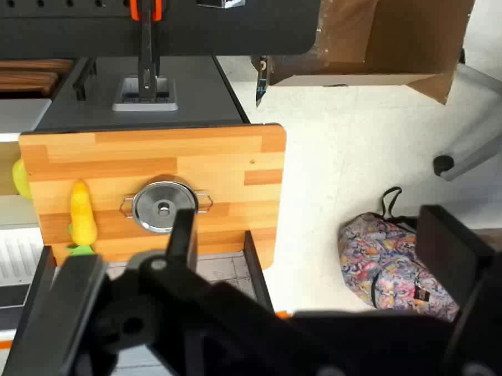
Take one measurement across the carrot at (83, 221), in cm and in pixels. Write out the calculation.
True size ≈ 10.2 cm
Edge pixels: (83, 181), (83, 246)
Apparent size = 246 − 181 = 65 px
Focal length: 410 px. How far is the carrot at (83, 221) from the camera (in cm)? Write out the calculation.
Depth = focal length × true size ÷ apparent size = 410 × 10.2 ÷ 65 = 64.3 cm
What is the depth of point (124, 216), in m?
0.663
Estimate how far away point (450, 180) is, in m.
1.395
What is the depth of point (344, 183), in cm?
136.9
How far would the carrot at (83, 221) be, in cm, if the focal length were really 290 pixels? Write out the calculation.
Depth = focal length × true size ÷ apparent size = 290 × 10.2 ÷ 65 = 45.5 cm
